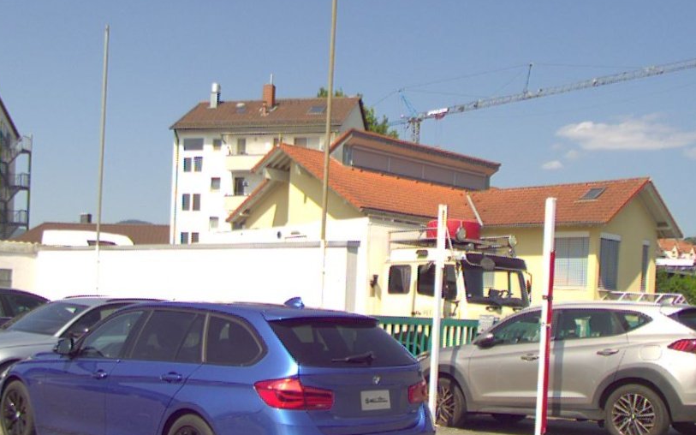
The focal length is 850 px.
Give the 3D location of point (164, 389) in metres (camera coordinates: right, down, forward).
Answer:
(-1.34, 1.20, 6.01)

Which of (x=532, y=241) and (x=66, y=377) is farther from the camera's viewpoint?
(x=532, y=241)

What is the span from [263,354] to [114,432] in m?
1.73

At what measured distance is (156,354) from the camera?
6.22 m

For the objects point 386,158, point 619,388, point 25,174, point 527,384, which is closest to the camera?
point 619,388

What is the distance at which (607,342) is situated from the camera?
10.2m

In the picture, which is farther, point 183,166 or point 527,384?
point 183,166

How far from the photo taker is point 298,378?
5.45 metres

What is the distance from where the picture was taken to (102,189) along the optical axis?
54.8 ft

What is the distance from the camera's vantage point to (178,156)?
6261 cm

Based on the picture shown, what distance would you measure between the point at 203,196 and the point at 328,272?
50.9 metres

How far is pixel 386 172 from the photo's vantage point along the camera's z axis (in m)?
42.8

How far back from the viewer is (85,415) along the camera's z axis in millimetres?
6774

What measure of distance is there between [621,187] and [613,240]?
2317 mm

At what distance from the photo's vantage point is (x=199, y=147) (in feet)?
205

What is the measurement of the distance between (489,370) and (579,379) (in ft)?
4.01

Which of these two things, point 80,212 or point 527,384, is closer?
point 527,384

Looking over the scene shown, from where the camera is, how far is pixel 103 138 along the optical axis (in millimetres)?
16759

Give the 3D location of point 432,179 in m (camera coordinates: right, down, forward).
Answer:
(4.30, -1.83, 45.56)

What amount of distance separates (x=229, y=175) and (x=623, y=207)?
3004 cm

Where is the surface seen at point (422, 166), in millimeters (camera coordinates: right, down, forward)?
(3717, -2469, 45219)

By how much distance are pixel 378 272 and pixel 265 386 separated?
10.8m

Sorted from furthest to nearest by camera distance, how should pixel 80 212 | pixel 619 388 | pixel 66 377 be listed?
pixel 80 212 → pixel 619 388 → pixel 66 377
